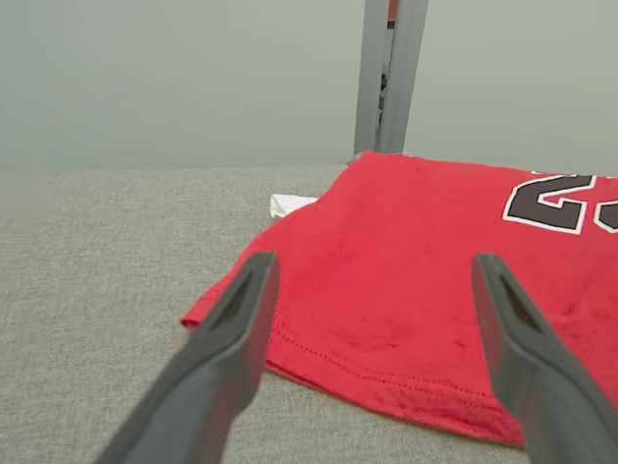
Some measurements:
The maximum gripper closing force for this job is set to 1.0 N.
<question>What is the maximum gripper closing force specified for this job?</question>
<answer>1.0 N</answer>
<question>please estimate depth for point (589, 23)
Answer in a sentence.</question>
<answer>The depth is 0.632 m.</answer>
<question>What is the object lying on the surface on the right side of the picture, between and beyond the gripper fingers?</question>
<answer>A red jersey</answer>
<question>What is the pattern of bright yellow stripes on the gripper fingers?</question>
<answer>The gripper fingers have no yellow stripes; they are plain grey.</answer>
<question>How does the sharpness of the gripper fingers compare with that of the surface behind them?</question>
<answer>The gripper fingers appear blurred, whereas the surface behind them is in sharper focus.</answer>
